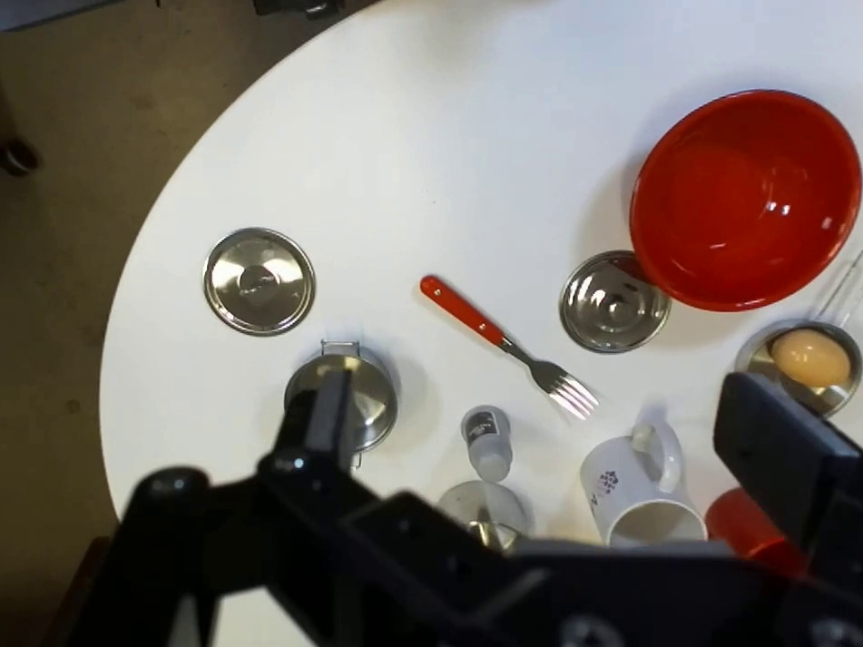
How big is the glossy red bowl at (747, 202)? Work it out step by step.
Physical size ≈ 15.7 cm
Edge pixels: (681, 120), (810, 281)
Apparent size = √((810 - 681)² + (281 - 120)²) = 206 px
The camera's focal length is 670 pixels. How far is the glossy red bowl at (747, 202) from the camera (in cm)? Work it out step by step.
Distance from the camera = focal length · physical size / apparent size = 670 · 15.7 / 206 = 51.1 cm
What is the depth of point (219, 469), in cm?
66.8
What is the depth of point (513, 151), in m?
0.542
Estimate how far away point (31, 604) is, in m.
1.846
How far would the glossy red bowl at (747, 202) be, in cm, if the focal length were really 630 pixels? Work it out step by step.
Distance from the camera = focal length · physical size / apparent size = 630 · 15.7 / 206 = 48.0 cm
